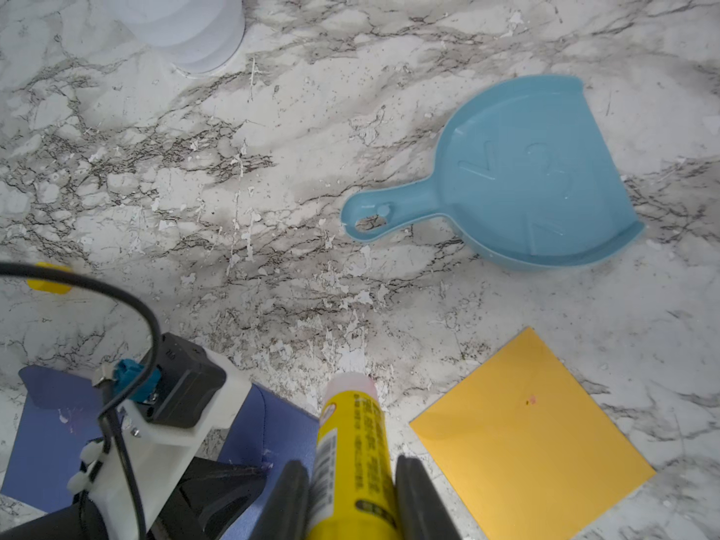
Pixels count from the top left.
Question: Compared to 6 in, is the yellow envelope at pixel (540, 464) wider?
Answer: No.

Question: The blue envelope at pixel (274, 431) — depth in inches? Digits only.
Answer: 10.2

Question: Estimate the camera's range to the yellow envelope at pixel (540, 464). (Unit: inches) Digits only.
Answer: 8.7

